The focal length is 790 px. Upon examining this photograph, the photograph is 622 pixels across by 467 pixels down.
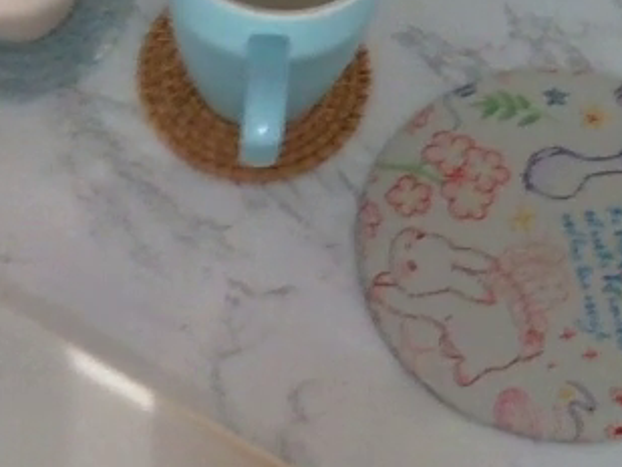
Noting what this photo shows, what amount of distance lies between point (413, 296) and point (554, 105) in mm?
116

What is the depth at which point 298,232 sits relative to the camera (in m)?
0.361

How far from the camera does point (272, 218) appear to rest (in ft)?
1.186

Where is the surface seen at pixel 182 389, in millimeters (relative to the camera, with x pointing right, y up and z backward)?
(-54, -66, -329)

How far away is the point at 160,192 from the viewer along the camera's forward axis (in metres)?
0.358

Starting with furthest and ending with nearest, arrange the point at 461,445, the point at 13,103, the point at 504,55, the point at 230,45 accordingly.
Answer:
the point at 504,55 → the point at 13,103 → the point at 461,445 → the point at 230,45

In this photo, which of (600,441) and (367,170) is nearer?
(600,441)

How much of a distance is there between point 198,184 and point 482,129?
13.2 centimetres

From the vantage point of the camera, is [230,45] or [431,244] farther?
[431,244]

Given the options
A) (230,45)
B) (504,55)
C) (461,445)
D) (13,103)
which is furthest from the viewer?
(504,55)

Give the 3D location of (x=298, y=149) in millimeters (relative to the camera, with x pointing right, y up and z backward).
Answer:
(-6, 37, -370)

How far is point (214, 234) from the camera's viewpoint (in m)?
0.355

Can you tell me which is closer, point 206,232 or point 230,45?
point 230,45

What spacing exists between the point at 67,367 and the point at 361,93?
0.600 feet

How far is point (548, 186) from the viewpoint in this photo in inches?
15.06

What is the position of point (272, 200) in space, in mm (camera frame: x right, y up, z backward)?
(-18, 15, -365)

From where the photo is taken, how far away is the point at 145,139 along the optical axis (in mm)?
366

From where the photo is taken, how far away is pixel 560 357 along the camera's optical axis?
356 millimetres

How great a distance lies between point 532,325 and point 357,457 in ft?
0.316

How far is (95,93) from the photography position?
370mm

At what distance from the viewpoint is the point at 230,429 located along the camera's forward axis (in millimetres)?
326

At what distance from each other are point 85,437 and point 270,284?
10.4cm

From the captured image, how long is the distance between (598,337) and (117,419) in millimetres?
209
